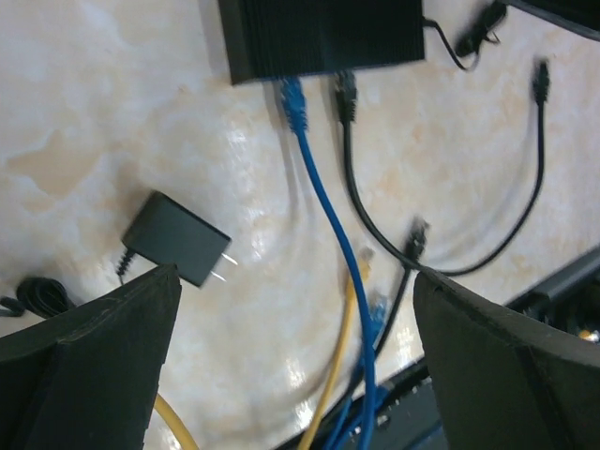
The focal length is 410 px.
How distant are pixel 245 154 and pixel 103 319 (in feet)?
0.589

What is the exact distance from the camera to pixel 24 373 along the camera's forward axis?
0.064m

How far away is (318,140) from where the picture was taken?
0.938ft

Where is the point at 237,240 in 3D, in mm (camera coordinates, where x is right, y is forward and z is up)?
(-41, 267, -10)

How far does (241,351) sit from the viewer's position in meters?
0.283

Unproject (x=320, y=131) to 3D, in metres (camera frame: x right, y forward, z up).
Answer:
(0.014, 0.285, 0.066)

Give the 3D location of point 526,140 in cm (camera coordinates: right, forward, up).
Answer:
(23.1, 41.5, 8.7)

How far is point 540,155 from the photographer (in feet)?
1.396

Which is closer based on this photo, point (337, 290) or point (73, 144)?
point (73, 144)

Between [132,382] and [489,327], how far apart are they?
0.091m

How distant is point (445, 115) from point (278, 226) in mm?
181

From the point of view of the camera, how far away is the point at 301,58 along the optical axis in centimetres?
23.9

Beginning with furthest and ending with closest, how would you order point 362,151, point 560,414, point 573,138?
point 573,138
point 362,151
point 560,414

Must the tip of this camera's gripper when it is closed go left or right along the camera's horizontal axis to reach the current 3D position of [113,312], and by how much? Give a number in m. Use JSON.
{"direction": "left", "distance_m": 0.042}

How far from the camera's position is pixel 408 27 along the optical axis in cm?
27.6

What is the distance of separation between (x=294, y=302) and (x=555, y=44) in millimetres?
375

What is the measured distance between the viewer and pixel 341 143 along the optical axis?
0.973 ft

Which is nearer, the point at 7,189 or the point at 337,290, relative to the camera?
the point at 7,189

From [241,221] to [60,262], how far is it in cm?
10.6

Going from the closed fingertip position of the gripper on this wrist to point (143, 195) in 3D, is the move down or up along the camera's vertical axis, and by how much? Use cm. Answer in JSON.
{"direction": "up", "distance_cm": 3.6}

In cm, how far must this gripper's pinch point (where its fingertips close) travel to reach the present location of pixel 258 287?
13.7

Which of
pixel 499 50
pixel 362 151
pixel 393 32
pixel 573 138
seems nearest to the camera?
pixel 393 32

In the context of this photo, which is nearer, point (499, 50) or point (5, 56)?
point (5, 56)

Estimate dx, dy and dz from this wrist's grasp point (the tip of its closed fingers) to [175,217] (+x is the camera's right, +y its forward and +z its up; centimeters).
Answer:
(-6.4, 6.7, 2.4)

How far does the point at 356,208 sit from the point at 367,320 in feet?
0.301

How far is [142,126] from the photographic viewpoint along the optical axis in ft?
0.735

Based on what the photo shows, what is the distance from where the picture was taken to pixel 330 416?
1.100ft
